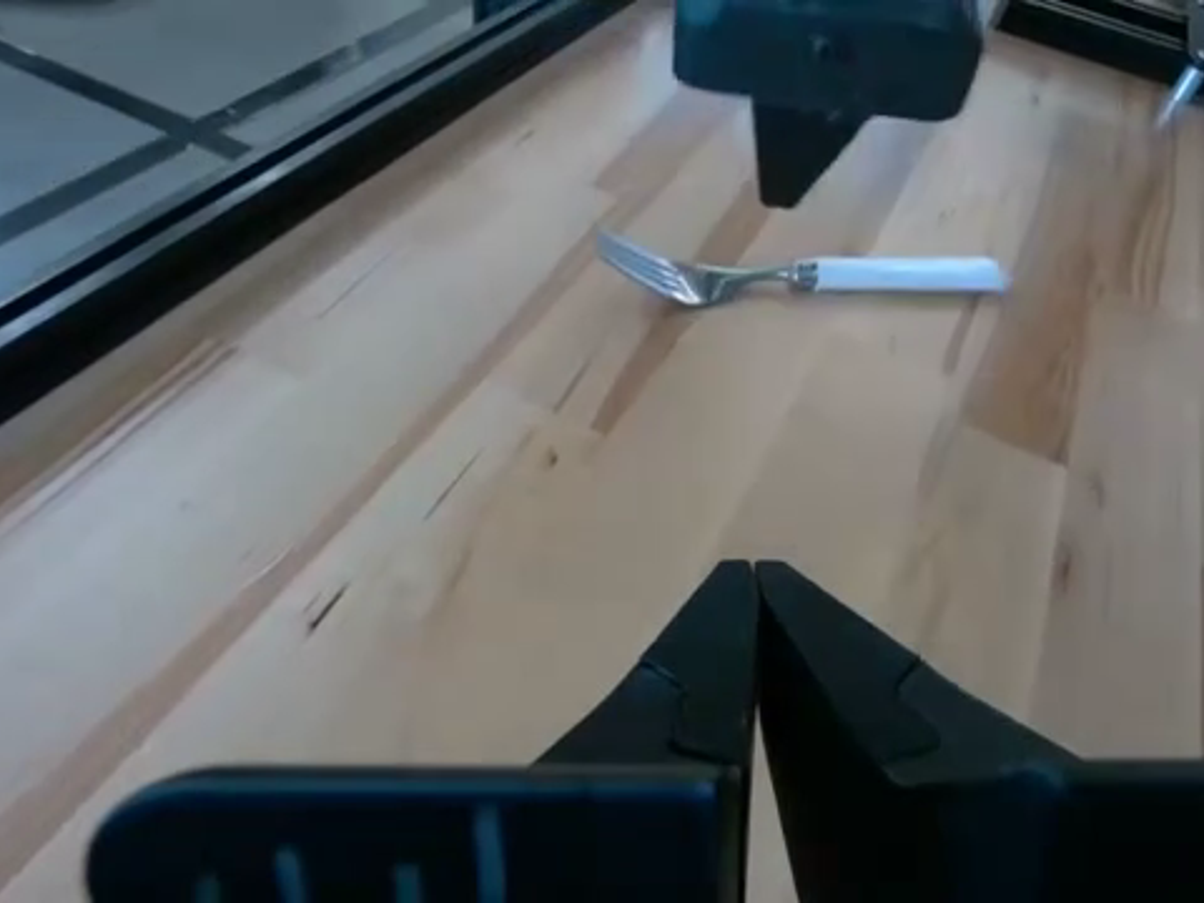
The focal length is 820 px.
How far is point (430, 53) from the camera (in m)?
0.349
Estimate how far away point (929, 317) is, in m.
0.311
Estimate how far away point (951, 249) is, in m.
0.344
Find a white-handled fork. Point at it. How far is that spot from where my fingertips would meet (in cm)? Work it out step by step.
Where the fingertips would meet: pixel (758, 601), depth ≈ 11.0 cm
White-handled fork: pixel (691, 284), depth ≈ 30.0 cm
Ahead = object depth − fingertip depth = 30.0 − 11.0 = 19.0 cm
Right of the fingertips ≈ -0.7 cm
Down from the fingertips ≈ -8.3 cm
Total distance = √(ahead² + right² + down²) = √(19.0² + (-0.7)² + (-8.3)²) = 20.7 cm
